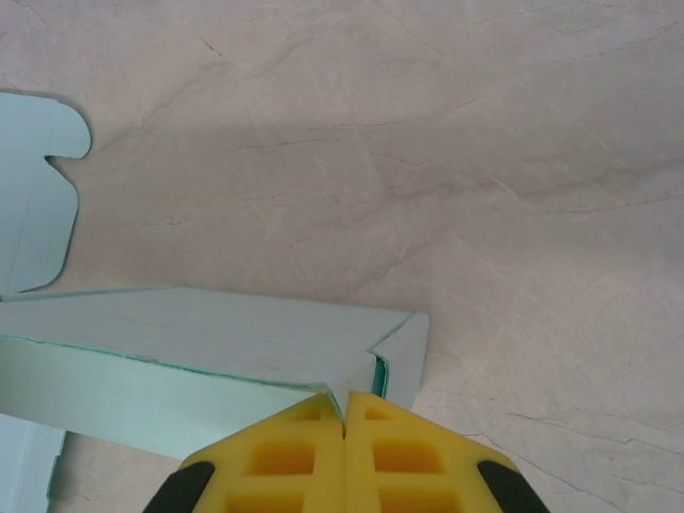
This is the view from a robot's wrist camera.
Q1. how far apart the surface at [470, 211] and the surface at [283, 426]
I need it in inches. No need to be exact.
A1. ~6 inches

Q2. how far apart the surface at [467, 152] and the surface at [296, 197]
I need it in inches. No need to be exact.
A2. ~4 inches

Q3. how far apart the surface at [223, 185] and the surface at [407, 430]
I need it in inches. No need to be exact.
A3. ~8 inches

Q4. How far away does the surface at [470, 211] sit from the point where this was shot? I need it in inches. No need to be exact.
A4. ~8 inches

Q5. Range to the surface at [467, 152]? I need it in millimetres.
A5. ~213 millimetres

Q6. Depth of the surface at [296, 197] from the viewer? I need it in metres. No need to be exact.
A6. ~0.24 metres

